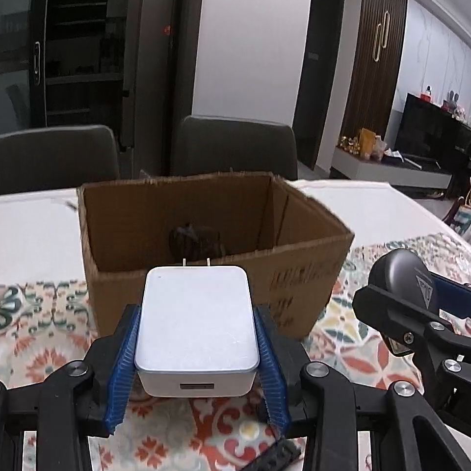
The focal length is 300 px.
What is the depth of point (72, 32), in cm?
247.2
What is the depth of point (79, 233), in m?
0.473
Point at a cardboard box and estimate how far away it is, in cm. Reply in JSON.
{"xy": [127, 223], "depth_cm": 31.8}
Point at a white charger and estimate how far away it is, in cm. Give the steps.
Position in the image: (195, 338)
Opposite edges: (138, 332), (254, 331)
Apparent span = sqrt((254 - 138)^2 + (332 - 331)^2) = 116 px
Physical span ≈ 4.2 cm
Distance = focal length * physical span / apparent span = 300 * 4.2 / 116 = 10.9 cm
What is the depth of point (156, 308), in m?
0.112
